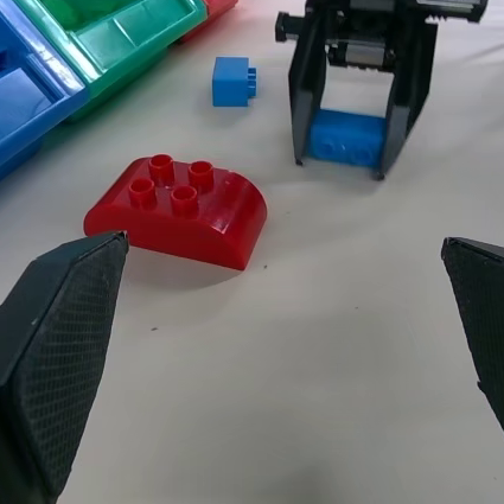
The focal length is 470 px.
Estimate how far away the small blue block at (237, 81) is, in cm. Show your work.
Real size ≈ 2.4 cm
Edges: (212, 81), (256, 81)
Size in the image = 256 − 212 = 44 px
Distance = focal length × real size ÷ size in the image = 470 × 2.4 ÷ 44 = 25.6 cm
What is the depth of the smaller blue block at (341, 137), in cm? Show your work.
Real size ≈ 3.1 cm
Edges: (310, 133), (383, 143)
Size in the image = √((383 − 310)² + (143 − 133)²) = 74 px
Distance = focal length × real size ÷ size in the image = 470 × 3.1 ÷ 74 = 19.7 cm
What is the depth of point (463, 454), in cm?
10.7
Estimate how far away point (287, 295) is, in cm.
15.0
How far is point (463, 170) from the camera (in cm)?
19.9
